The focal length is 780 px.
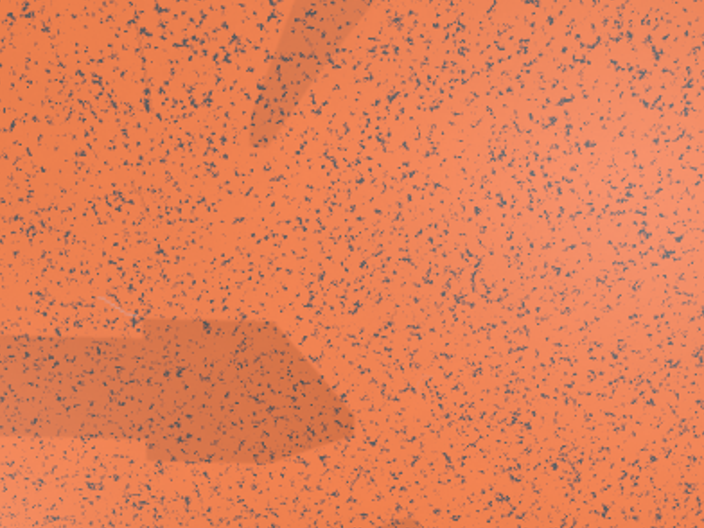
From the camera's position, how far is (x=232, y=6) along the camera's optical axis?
16.8 cm

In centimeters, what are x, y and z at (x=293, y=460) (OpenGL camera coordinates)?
(-1.6, -5.1, -20.5)

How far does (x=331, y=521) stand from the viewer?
0.212m

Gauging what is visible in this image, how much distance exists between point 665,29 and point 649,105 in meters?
0.016

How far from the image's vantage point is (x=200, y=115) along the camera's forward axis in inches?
6.89

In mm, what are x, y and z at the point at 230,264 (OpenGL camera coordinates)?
(-29, 0, -187)

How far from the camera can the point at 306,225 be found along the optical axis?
18.6 centimetres

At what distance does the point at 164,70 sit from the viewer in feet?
0.561

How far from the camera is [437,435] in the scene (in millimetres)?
207

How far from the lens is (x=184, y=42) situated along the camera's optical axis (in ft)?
0.557

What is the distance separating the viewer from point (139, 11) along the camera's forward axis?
16.7 cm

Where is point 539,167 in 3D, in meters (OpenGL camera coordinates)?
(0.043, 0.022, -0.187)

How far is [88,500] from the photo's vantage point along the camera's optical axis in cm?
20.3
